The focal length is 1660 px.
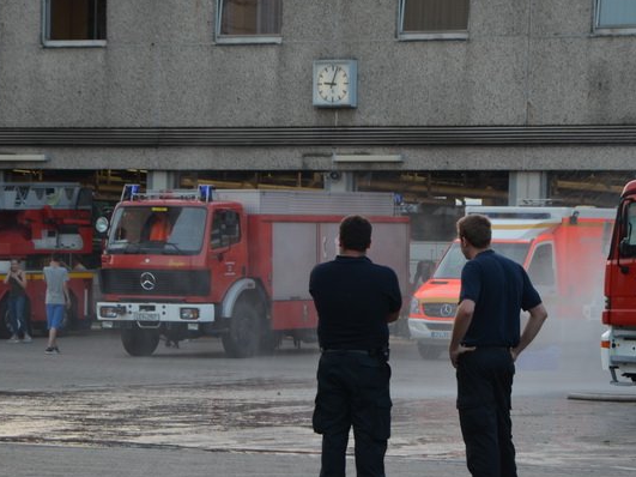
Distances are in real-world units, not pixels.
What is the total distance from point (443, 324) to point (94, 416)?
1084 cm

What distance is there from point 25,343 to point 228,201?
237 inches

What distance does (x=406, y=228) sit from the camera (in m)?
32.9

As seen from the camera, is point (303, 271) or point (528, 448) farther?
point (303, 271)

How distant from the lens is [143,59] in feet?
118

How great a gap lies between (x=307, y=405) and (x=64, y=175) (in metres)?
19.4

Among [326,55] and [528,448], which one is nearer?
[528,448]

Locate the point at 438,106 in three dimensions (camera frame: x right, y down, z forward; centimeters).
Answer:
(245, -268, 3353)

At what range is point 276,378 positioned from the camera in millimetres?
24180

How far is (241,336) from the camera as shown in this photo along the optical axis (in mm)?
28873

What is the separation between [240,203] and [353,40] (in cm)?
618

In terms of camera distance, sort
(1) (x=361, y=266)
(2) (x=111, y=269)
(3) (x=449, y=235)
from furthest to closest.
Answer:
(3) (x=449, y=235)
(2) (x=111, y=269)
(1) (x=361, y=266)

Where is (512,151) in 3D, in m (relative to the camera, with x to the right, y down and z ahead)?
(3.88, -1.74, 33.03)

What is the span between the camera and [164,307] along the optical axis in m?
28.4

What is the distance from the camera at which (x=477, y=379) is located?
9460 millimetres

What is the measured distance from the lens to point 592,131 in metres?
32.1

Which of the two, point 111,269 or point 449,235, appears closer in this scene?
point 111,269

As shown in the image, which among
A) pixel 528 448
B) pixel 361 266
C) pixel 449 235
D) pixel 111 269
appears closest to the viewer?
pixel 361 266

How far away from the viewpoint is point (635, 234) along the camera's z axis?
62.1 ft

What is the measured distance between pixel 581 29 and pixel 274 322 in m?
8.51

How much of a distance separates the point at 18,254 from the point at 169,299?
744cm

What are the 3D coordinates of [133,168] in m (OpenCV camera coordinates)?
(-4.02, -1.53, 36.49)

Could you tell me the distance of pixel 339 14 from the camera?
34.3 meters
